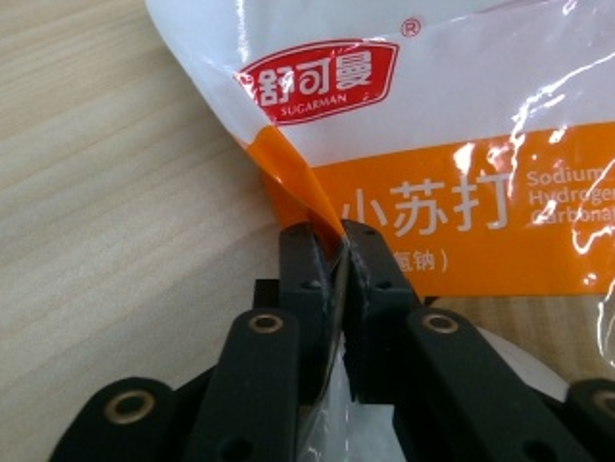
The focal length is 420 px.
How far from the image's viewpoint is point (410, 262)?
0.345 feet

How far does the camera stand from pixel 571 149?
12.8 cm

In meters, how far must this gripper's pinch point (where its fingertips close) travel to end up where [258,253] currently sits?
0.019

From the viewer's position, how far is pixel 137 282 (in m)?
0.111

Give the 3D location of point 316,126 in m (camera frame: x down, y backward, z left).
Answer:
(-0.029, -0.116, -0.002)

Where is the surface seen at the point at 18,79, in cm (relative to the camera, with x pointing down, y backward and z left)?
(-4.7, -12.4, 8.9)

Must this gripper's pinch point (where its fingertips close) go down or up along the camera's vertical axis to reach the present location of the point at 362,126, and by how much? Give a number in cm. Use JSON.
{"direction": "up", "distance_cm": 3.6}

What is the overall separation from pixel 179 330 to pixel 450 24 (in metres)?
0.127

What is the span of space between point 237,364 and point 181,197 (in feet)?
0.235

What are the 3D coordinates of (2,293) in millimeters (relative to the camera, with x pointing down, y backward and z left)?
(16, -105, 79)

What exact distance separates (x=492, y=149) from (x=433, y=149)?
2.2 centimetres

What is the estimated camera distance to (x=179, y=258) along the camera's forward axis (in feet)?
0.378

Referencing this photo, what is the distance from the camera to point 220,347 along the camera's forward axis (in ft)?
0.358

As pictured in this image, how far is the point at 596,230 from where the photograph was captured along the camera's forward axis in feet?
0.391

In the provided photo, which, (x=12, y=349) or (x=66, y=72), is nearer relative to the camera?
(x=12, y=349)

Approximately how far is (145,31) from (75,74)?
0.027m

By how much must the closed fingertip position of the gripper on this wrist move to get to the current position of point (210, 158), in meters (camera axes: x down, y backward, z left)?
(-0.030, -0.012, 0.034)

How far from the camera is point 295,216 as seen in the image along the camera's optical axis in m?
0.103

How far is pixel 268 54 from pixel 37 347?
10.0 cm

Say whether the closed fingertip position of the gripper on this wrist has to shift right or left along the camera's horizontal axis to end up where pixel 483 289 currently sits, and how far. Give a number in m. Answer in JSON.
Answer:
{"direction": "right", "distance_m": 0.038}

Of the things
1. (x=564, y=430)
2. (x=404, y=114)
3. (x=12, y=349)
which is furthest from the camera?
(x=404, y=114)

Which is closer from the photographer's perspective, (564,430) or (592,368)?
(564,430)

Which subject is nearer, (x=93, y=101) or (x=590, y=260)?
(x=590, y=260)

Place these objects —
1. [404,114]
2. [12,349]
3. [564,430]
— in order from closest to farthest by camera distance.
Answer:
1. [564,430]
2. [12,349]
3. [404,114]

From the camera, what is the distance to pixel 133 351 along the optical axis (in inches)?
4.15

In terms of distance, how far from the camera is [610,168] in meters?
0.127
